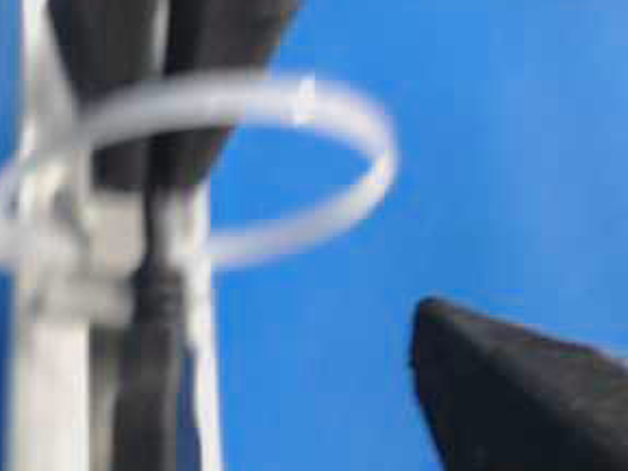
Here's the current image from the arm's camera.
Question: Would you say the plug at pixel (144, 461) lies more than 3 inches from where the camera is? Answer yes or no.
Answer: yes

Question: What is the distance between the camera and the surface at (468, 459)? Use a full sentence.
Answer: The depth of the surface at (468, 459) is 5.5 inches.

Question: Which is further into the scene, the surface at (616, 174) or the surface at (88, 233)? Use a full sentence.
Answer: Between the surface at (616, 174) and the surface at (88, 233), the more distant from the lens is the surface at (616, 174).

